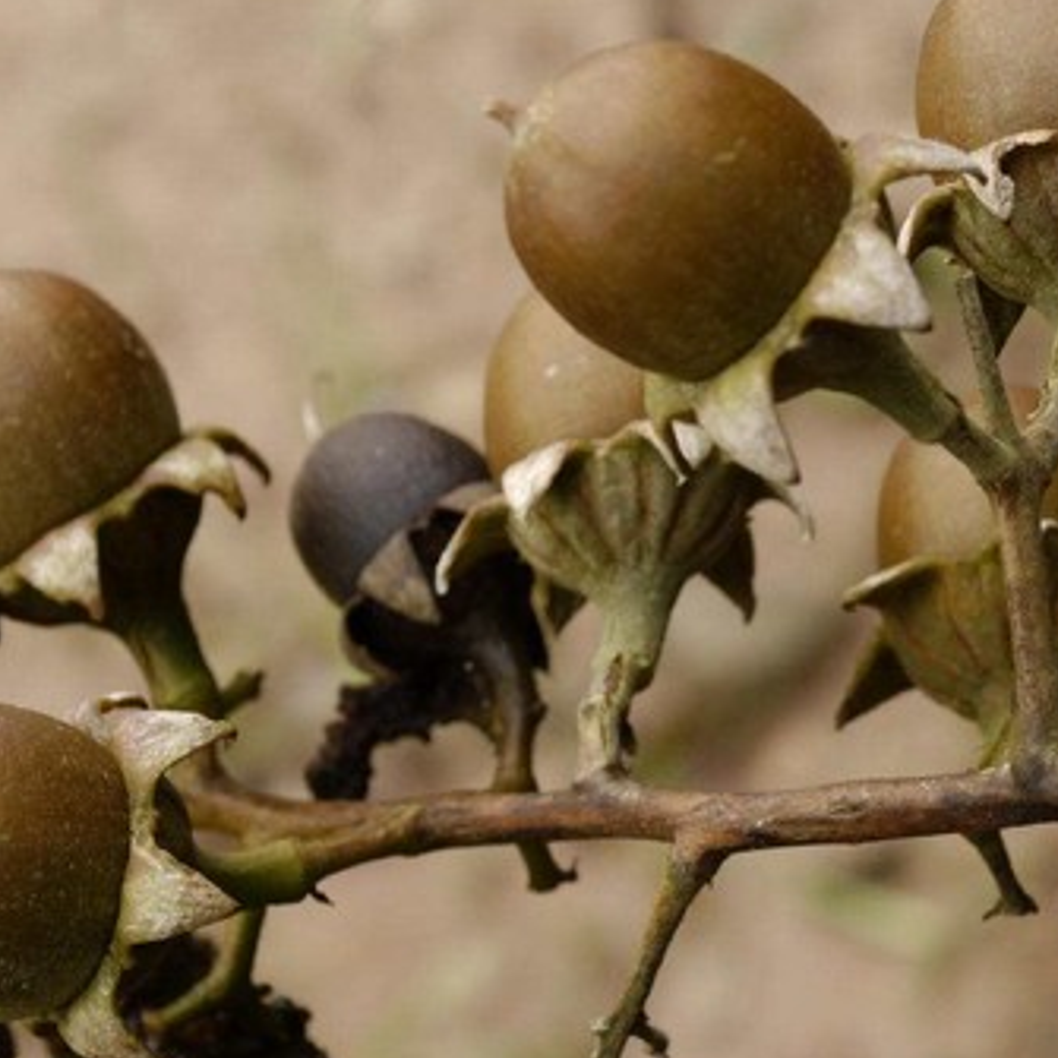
far object the spot at (408, 544) vs the brown seed pod near (671, 203): The spot at (408, 544)
distance camera to the brown twig near (639, 990): 10 in
camera depth of the spot at (952, 83): 11 in
measured depth of the spot at (614, 159): 10 in
the spot at (746, 115) camera depth: 10 in
